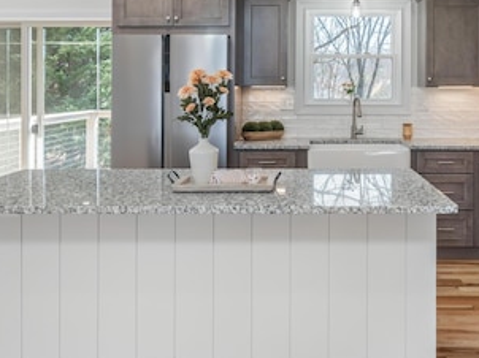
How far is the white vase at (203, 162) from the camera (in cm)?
246.5
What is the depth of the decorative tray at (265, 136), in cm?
463.7
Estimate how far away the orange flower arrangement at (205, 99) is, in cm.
250.3
